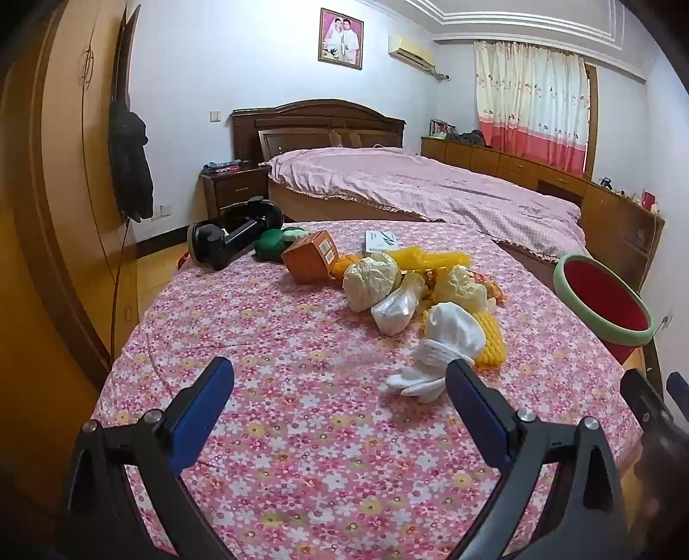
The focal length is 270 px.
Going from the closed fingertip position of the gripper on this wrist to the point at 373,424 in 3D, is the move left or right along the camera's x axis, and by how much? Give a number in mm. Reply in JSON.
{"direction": "right", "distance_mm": 23}

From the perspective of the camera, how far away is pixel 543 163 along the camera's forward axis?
2266 mm

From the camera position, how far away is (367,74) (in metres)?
2.178

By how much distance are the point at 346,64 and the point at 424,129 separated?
1.614 meters

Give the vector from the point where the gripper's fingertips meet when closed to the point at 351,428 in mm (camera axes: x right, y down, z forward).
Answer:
(7, 65, 34)

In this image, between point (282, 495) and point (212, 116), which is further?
point (212, 116)

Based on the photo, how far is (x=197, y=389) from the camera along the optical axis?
0.080m

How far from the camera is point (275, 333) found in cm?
24.7

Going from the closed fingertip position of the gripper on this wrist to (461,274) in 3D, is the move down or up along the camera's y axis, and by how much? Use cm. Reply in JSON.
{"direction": "up", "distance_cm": 4.5}

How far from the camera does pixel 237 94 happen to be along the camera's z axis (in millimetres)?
1559

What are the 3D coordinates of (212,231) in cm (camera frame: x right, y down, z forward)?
(-18.8, -7.7, 35.0)

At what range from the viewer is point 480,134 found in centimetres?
261.3

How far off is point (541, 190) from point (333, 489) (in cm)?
329.6

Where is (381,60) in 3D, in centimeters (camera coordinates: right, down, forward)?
(45.7, -253.8, 217.1)

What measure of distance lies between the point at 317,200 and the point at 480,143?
100.95 inches

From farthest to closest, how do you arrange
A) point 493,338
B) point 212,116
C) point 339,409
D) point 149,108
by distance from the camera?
point 212,116
point 149,108
point 493,338
point 339,409

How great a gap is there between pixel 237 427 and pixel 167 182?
2.020 metres

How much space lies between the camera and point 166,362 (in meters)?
0.202

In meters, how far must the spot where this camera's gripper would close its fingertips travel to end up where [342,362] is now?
0.091

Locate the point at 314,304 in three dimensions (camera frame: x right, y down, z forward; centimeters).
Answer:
(-3.0, 2.2, 28.6)

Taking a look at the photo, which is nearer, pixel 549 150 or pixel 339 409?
pixel 339 409

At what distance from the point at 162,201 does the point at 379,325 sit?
201.3cm

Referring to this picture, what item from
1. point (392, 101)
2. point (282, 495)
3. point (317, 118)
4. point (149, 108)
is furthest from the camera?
point (392, 101)

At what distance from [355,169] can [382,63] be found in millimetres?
1898

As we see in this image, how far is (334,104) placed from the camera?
2094 millimetres

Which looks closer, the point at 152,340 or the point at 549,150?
the point at 152,340

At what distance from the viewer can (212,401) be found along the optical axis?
0.280ft
